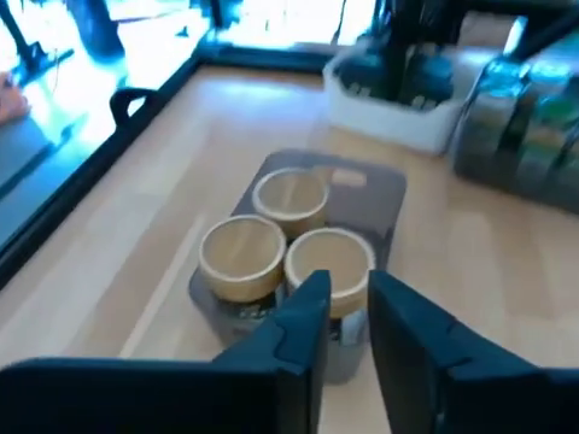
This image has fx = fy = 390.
Input: Which sits further from the lens, point (209,65) or point (71,264)?
(A) point (71,264) (B) point (209,65)
Output: (B) point (209,65)
Input: For point (376,95) and point (510,99), which is farther from the camera?
(A) point (376,95) (B) point (510,99)
Output: (A) point (376,95)
Input: Estimate the distance that separates point (133,57) and point (209,65).
(A) 1378mm (B) 691mm (C) 5479mm (D) 2748mm
Output: (D) 2748mm
Input: Now find how far point (71,264) is from point (510,99).
(A) 497mm (B) 850mm
Output: (A) 497mm
Input: what's the gap in depth from point (578,235) to point (134,86)
(A) 382mm (B) 211mm
Output: (B) 211mm
Input: What's the camera's distance to point (133,57)?
(A) 1868mm (B) 1132mm (C) 3082mm
Output: (C) 3082mm
Input: how far is it point (578,235) to point (376,95)
(A) 136mm (B) 200mm (C) 293mm (D) 430mm
Output: (C) 293mm
